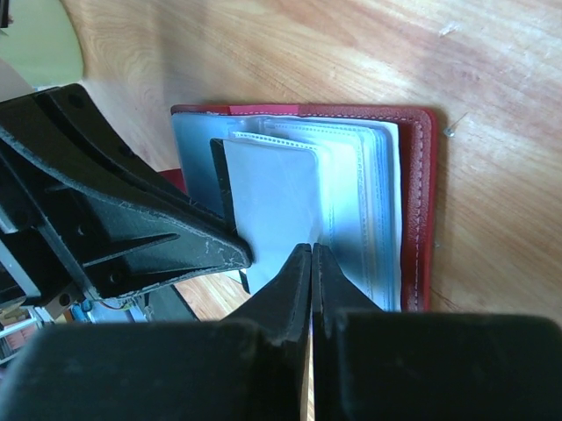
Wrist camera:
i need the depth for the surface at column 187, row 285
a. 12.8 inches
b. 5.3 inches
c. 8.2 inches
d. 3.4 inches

a

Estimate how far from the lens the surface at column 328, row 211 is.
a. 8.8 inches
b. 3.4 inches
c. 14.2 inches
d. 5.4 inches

d

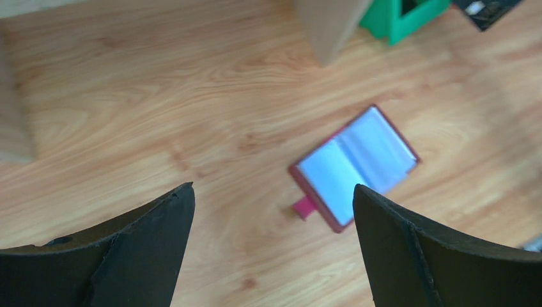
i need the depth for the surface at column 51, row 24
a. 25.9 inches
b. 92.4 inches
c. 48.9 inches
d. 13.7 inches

d

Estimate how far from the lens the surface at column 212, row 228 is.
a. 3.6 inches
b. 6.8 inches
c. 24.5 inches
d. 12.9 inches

d

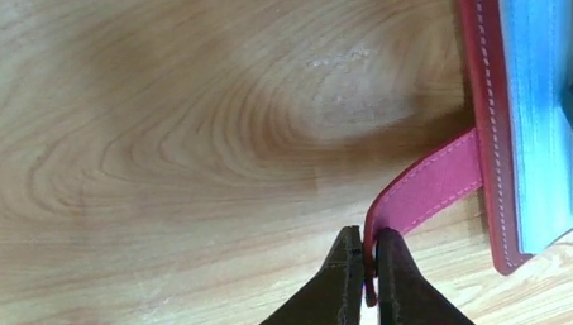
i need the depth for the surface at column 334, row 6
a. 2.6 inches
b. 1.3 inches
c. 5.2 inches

c

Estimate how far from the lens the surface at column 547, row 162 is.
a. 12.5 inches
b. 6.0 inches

b

